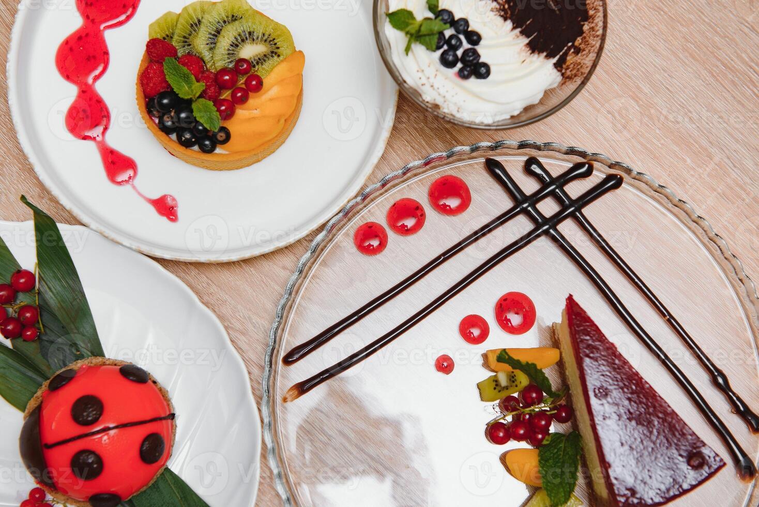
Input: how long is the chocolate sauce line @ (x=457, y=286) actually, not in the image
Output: 21.7 cm or so.
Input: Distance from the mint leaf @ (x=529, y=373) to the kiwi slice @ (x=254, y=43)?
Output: My estimate is 23.0 cm.
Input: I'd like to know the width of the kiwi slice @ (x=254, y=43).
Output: 4.2 cm, roughly.
